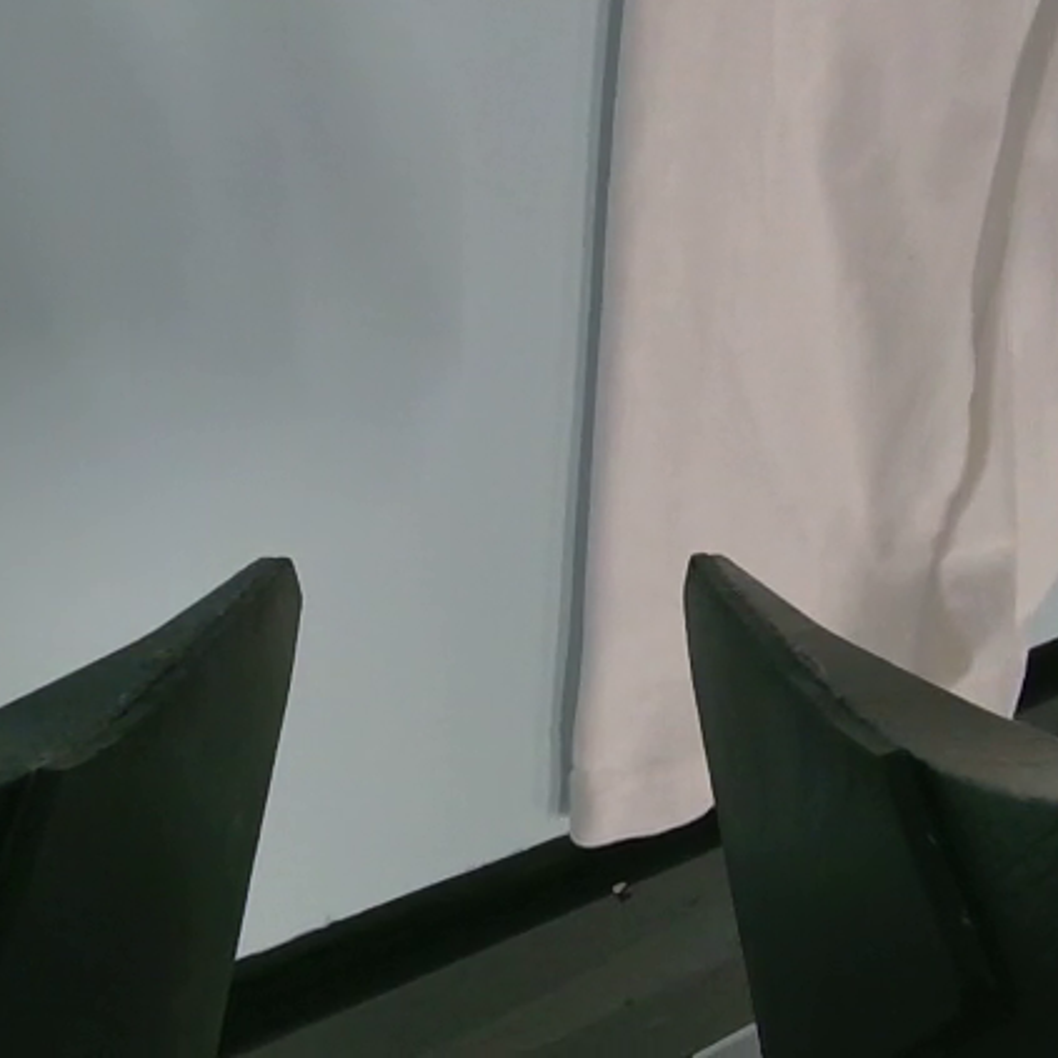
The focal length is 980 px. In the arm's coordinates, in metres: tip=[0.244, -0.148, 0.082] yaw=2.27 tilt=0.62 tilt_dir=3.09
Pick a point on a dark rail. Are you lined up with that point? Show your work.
Dark rail: pixel (441, 936)
Where the gripper would land if lowered straight down: (337, 411)
Gap right in the picture ≈ 0.022 m
Gap up in the picture ≈ -0.187 m
Picture right, in the arm's axes = (cos(yaw), sin(yaw)) = (cos(2.27), sin(2.27)) = (-0.644, 0.765)
Picture up, in the arm's axes = (-sin(yaw), cos(yaw)) = (-0.765, -0.644)
Move = gap right * picture right + gap up * picture up = 0.022 * (-0.644, 0.765) + (-0.187) * (-0.765, -0.644) = (0.129, 0.137) m
Target = tip + move = (0.244, -0.148) + (0.129, 0.137) = (0.373, -0.011) m
Distance to move = sqrt(0.129^2 + 0.137^2) = 0.188 m
Lined up (within 0.02 m)? 0.188 >= 0.02, so no
